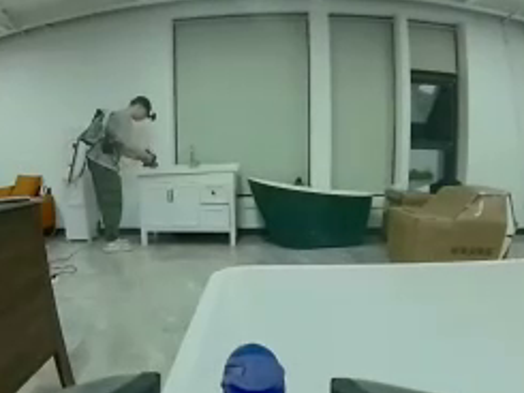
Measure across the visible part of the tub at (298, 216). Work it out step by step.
Real span ≈ 104.5 cm
Edges: (260, 211), (363, 224)
Span in pixels = √((363 − 260)² + (224 − 211)²) = 104 px
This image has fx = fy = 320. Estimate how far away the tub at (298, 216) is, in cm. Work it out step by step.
Distance = focal length × real span ÷ span in pixels = 320 × 104.5 ÷ 104 = 321.5 cm
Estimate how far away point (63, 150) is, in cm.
372.6
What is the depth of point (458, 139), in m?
3.468
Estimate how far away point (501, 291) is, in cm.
84.0
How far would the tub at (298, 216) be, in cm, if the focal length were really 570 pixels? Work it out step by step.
Distance = focal length × real span ÷ span in pixels = 570 × 104.5 ÷ 104 = 572.7 cm
